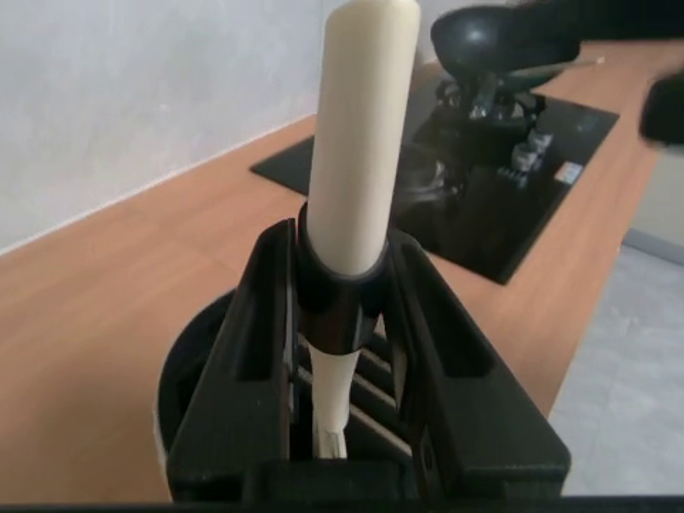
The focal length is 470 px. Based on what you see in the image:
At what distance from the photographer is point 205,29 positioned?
68.0 cm

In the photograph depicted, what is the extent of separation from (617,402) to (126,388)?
1387mm

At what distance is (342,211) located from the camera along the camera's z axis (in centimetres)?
9.0

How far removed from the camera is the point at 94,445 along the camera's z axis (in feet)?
1.190

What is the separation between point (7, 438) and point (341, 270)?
1.340 ft

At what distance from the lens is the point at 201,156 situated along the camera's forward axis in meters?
0.779

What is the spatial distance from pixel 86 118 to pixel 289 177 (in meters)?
0.307

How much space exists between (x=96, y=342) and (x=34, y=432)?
10.3 cm

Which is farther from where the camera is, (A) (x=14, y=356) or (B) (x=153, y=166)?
(B) (x=153, y=166)

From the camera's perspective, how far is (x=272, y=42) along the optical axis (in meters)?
0.810

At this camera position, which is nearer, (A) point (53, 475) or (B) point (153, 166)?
(A) point (53, 475)

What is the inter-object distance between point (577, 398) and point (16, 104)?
56.11 inches

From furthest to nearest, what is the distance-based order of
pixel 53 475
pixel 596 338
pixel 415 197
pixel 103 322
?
pixel 596 338 > pixel 415 197 > pixel 103 322 > pixel 53 475

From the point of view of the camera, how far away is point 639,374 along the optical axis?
1.434 metres

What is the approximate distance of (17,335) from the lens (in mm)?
443

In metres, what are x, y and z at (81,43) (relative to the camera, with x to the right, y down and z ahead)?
(-0.315, -0.259, 0.537)

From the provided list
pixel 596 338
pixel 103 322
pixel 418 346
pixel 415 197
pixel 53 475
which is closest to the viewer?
pixel 418 346

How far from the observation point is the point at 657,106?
0.082 meters

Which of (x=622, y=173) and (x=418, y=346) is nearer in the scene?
(x=418, y=346)

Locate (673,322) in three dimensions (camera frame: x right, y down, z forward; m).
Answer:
(1.084, 0.218, 1.598)

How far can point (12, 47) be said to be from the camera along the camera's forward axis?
475 mm

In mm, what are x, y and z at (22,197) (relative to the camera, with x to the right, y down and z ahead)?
(-407, -76, 557)

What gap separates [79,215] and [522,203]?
2.094 feet
